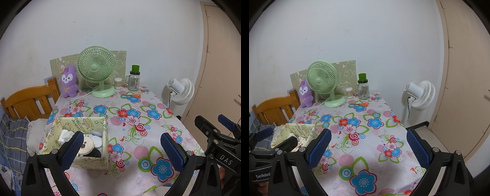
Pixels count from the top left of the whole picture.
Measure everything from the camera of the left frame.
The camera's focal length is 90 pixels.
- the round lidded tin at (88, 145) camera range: 27 cm
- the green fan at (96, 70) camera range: 45 cm
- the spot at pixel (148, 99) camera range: 59 cm
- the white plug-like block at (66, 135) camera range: 27 cm
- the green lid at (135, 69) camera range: 58 cm
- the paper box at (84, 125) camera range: 31 cm
